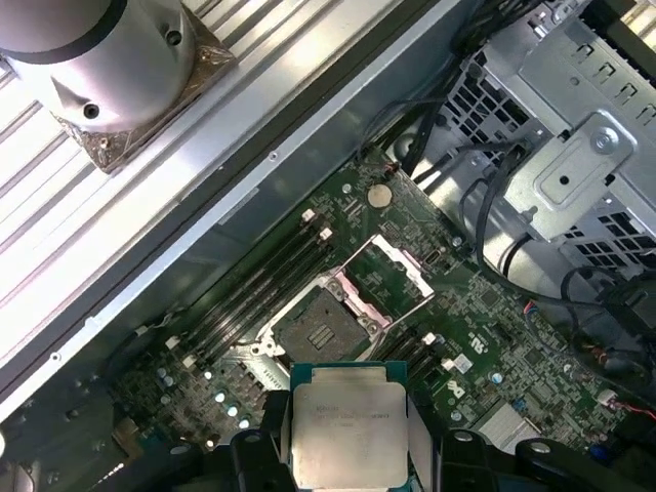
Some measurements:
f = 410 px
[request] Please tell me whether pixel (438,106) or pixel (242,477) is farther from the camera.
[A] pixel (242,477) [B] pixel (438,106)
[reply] B
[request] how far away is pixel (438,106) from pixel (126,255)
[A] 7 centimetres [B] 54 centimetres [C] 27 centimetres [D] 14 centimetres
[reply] C
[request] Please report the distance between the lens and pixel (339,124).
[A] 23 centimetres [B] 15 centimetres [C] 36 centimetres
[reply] A
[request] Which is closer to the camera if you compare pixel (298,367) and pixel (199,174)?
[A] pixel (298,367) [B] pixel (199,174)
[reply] A
